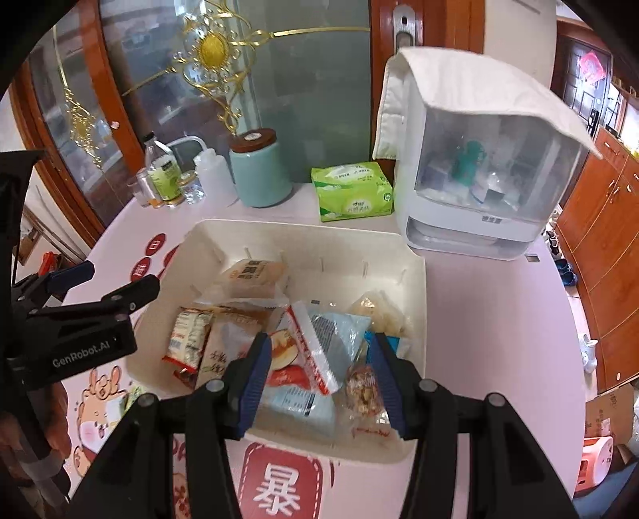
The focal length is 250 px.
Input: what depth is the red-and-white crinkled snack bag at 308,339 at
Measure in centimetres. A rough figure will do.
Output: 22 centimetres.
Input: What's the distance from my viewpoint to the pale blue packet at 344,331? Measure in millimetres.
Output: 245 millimetres.
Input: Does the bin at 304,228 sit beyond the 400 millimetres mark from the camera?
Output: No.
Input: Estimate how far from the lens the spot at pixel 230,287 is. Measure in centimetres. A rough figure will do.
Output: 28 centimetres.
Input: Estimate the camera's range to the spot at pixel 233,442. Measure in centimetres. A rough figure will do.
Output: 22 centimetres.
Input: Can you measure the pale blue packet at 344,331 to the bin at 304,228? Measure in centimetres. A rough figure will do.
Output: 13 centimetres.
